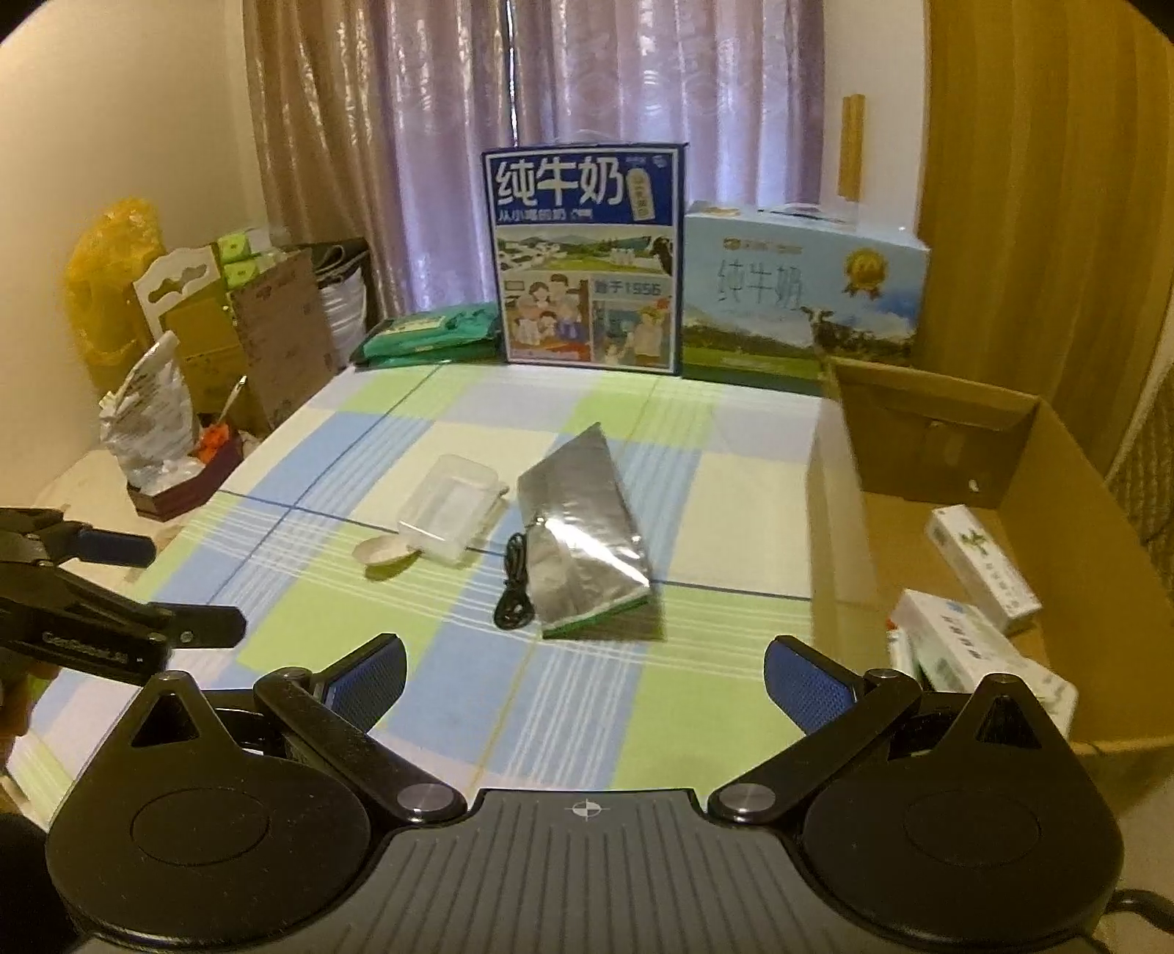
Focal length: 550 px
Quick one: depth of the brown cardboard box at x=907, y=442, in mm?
roughly 422 millimeters
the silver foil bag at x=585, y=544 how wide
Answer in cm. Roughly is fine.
roughly 8 centimeters
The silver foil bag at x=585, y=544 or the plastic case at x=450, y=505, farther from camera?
the plastic case
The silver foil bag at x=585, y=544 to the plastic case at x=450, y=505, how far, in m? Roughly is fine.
roughly 0.15 meters
